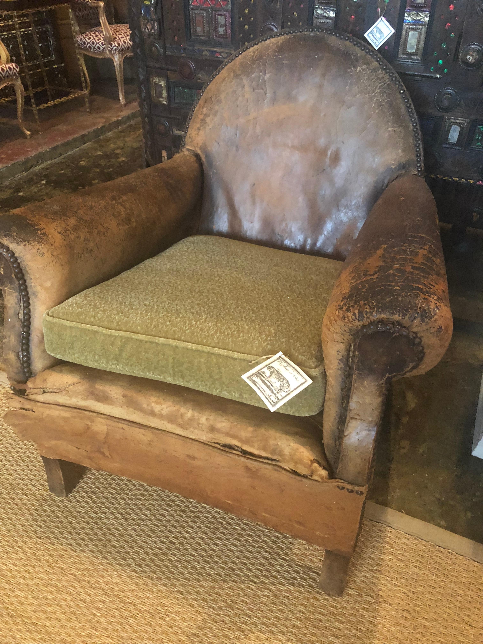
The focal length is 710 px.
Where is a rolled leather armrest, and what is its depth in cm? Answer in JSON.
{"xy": [386, 300], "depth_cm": 114.1}
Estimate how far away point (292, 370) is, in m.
1.249
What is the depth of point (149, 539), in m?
1.535
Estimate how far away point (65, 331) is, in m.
1.384
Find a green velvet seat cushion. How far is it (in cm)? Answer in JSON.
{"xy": [203, 317], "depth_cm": 134.0}
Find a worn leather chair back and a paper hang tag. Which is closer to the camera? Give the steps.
Worn leather chair back: at (300, 141), depth: about 169.6 cm
Paper hang tag: at (277, 380), depth: about 124.7 cm
Compare the depths: 124.7 < 169.6
Closer: paper hang tag
